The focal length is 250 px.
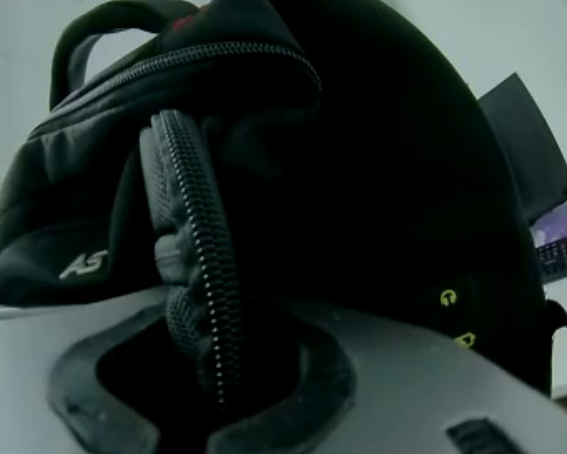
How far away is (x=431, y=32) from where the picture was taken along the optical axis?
1.76 metres

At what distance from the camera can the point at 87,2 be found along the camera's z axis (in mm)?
1105

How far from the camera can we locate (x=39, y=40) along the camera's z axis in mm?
1132

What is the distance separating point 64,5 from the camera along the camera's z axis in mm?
1000

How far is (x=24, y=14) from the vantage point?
0.82 meters
